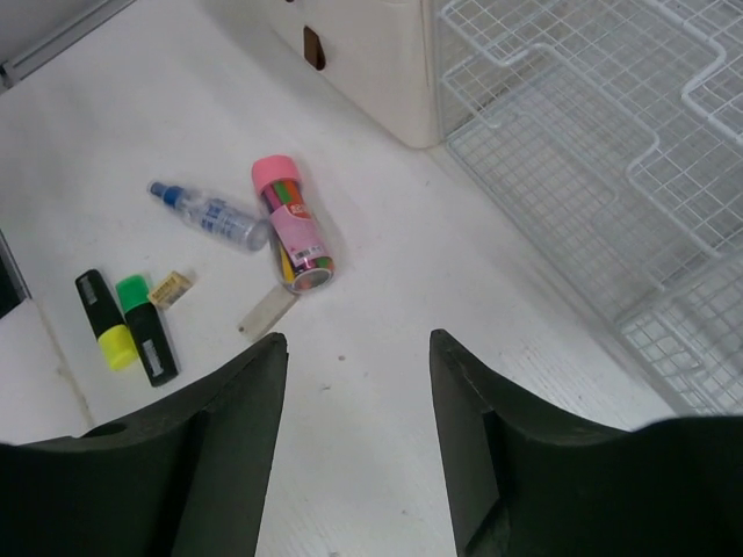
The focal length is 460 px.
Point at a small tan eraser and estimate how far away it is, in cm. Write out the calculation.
Location: (177, 284)
Edges: (153, 304), (185, 277)
Apparent size = √((185 - 153)² + (304 - 277)²) = 42 px
Physical size ≈ 3.5 cm
Depth = focal length × physical size / apparent size = 460 × 3.5 / 42 = 38.3 cm
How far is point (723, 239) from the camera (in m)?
0.350
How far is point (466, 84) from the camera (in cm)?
37.0
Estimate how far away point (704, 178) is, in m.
0.369
